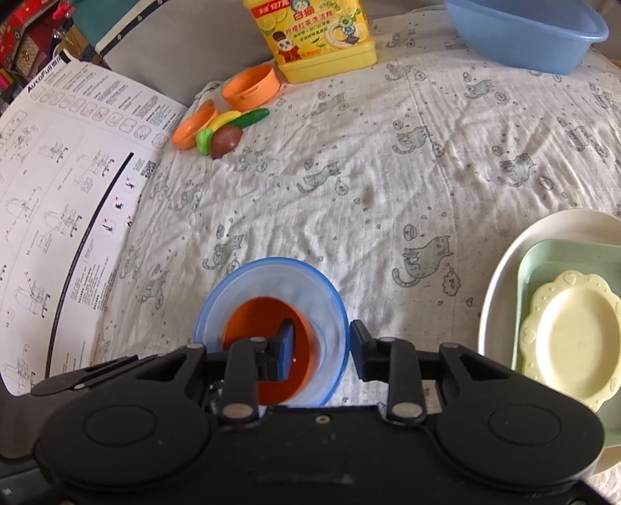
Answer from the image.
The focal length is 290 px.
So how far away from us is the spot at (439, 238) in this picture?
0.206 m

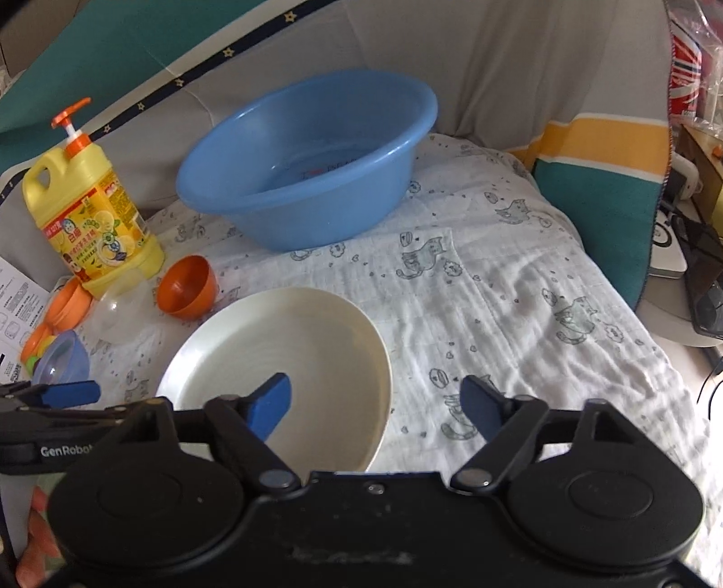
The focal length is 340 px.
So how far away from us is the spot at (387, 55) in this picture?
0.342 m

